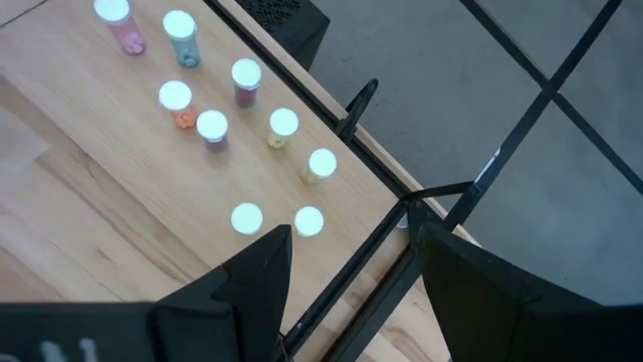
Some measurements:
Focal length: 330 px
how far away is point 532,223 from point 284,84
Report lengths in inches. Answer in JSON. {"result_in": 62.8}
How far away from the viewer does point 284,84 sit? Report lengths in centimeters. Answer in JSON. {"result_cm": 36.9}
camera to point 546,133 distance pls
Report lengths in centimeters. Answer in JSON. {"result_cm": 164.1}
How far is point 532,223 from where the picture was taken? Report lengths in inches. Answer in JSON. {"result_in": 60.8}
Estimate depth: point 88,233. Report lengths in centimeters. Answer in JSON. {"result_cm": 33.8}
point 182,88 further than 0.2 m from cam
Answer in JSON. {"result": true}
